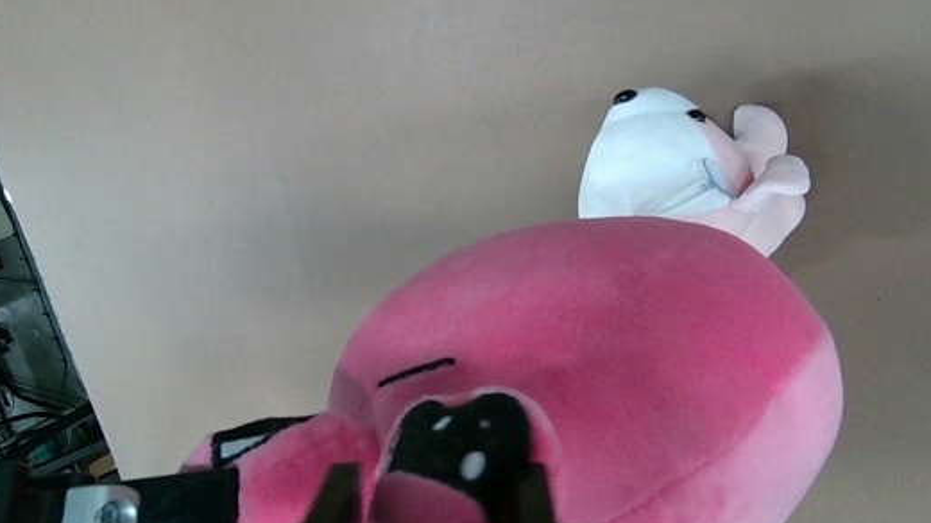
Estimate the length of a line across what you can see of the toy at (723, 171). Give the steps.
Physical span ≈ 11.8 cm
Endpoints: (592, 145), (806, 189)
Span in pixels = sqrt((806 - 592)^2 + (189 - 145)^2) = 218 px
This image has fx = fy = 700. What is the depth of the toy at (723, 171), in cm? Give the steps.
Distance = focal length * physical span / span in pixels = 700 * 11.8 / 218 = 37.9 cm
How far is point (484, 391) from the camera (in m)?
0.159
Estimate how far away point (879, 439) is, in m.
0.523
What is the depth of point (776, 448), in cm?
18.1
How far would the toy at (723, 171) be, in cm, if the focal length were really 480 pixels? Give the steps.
Distance = focal length * physical span / span in pixels = 480 * 11.8 / 218 = 26.0 cm
